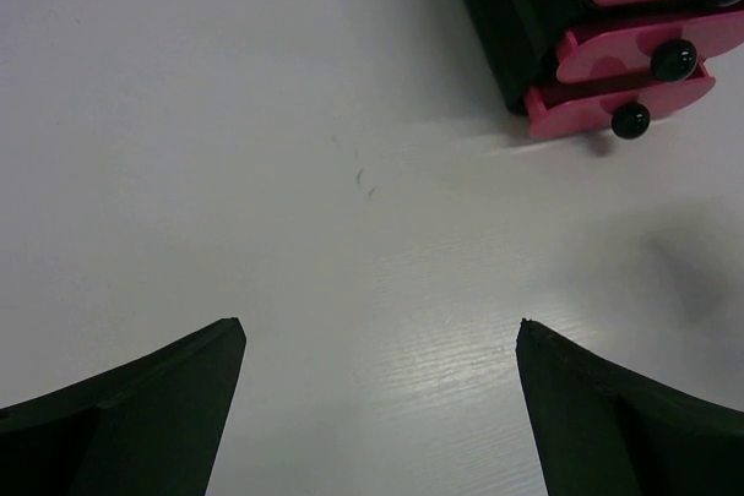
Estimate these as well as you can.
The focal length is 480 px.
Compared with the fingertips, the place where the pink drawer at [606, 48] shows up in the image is higher.
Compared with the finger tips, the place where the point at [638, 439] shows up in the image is lower.
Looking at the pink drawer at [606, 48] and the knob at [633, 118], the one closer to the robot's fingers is the pink drawer.
